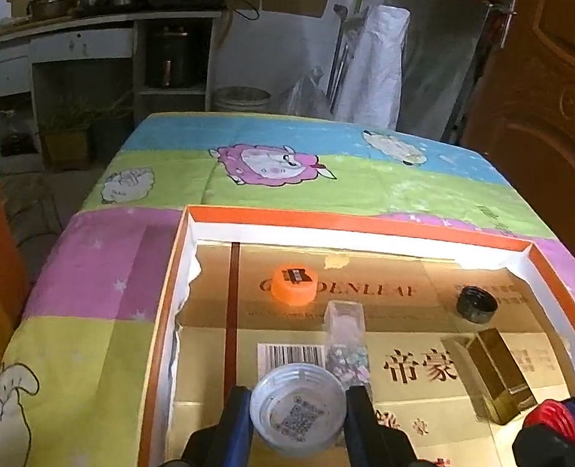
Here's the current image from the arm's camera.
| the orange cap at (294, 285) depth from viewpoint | 238 millimetres |
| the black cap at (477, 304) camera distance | 247 millimetres |
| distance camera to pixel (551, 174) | 718 millimetres |
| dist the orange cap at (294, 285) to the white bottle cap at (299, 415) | 132 millimetres |
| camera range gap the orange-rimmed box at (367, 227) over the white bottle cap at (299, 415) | 180 millimetres |
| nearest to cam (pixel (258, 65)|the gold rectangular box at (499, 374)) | The gold rectangular box at (499, 374) |
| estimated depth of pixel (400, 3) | 1768 millimetres |
